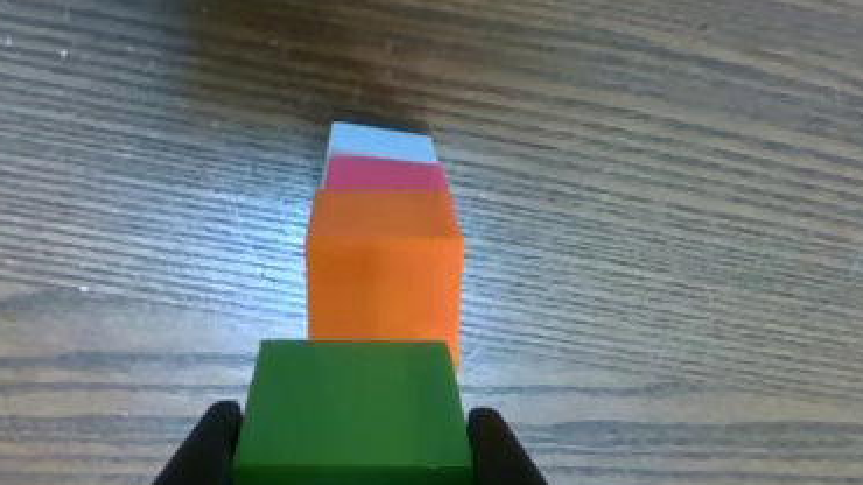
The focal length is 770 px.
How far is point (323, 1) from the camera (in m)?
0.187
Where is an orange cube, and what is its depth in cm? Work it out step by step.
Location: (388, 283)
Endpoints: (306, 277), (460, 277)
Size in pixels = 460 − 306 = 154 px
Physical size ≈ 2.6 cm
Depth = focal length × physical size / size in pixels = 770 × 2.6 / 154 = 13.0 cm
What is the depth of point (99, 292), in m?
0.213
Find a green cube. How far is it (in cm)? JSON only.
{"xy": [353, 453], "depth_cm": 8.6}
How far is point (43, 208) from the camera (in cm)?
20.5
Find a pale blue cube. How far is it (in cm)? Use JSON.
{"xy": [381, 141], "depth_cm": 18.3}
